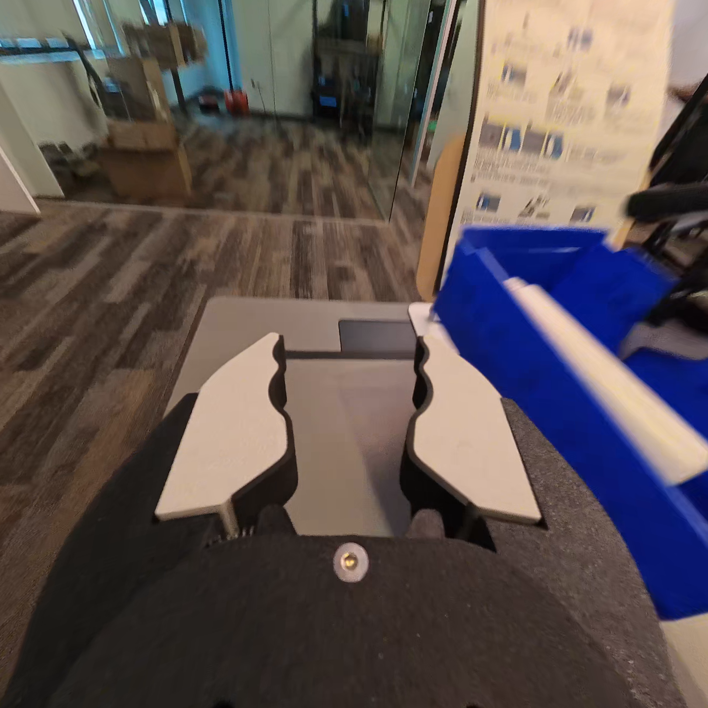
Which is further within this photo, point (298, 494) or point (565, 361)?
point (298, 494)

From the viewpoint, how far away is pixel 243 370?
100mm

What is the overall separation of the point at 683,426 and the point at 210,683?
30.5 centimetres

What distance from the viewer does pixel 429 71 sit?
3.540 m

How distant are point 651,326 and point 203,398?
1.299 ft

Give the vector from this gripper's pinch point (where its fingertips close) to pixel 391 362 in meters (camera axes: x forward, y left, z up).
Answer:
(0.419, -0.072, -0.024)

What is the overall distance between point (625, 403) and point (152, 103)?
5.496 meters

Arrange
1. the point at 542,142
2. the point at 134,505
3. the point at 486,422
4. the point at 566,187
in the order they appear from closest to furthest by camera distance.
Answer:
the point at 134,505
the point at 486,422
the point at 542,142
the point at 566,187

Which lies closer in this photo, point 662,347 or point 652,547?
point 652,547

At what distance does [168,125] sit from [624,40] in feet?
11.395

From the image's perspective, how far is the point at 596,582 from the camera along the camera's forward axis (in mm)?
51

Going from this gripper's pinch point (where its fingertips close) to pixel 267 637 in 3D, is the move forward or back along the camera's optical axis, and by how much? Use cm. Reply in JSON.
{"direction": "back", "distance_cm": 10.3}

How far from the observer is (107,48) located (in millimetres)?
3693

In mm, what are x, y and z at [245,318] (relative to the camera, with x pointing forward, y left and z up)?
(600, 220, 72)

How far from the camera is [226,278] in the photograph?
1930mm

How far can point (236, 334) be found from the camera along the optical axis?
0.565 meters

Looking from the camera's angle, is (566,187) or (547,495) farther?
(566,187)

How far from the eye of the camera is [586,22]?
39.5 centimetres

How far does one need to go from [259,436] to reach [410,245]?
272.5 cm

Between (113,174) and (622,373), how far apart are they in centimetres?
354.7

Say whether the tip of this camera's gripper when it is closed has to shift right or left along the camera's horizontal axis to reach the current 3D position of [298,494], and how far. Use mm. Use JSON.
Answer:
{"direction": "left", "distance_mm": 70}

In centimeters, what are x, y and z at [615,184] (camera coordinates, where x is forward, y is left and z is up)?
(44.6, -39.2, 25.4)

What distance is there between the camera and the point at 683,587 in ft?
0.476

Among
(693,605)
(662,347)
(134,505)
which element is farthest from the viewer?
(662,347)

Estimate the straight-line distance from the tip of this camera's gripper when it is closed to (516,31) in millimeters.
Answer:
514

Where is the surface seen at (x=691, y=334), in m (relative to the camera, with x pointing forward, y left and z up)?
(0.274, -0.312, 0.018)

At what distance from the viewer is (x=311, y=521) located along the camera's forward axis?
360 mm
